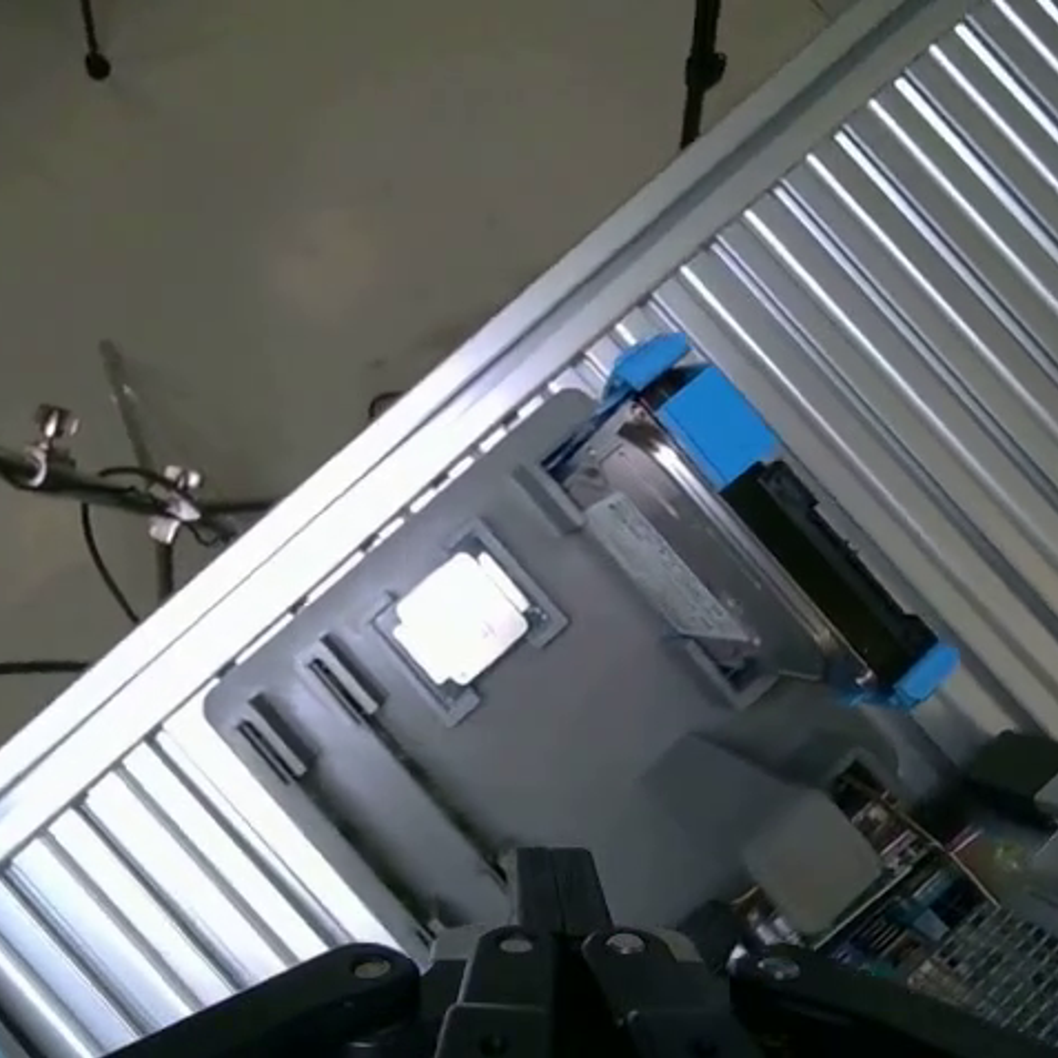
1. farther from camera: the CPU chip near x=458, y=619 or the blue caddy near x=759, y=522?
the CPU chip
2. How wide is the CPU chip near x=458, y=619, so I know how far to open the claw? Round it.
5 cm
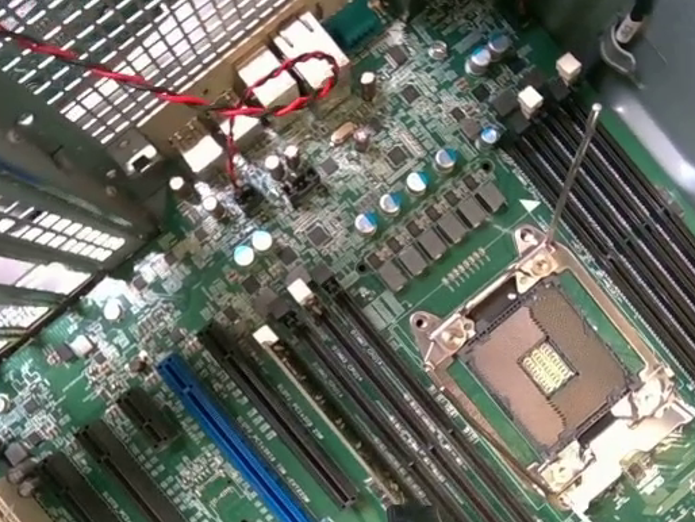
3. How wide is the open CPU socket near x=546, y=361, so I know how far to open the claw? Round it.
9 cm
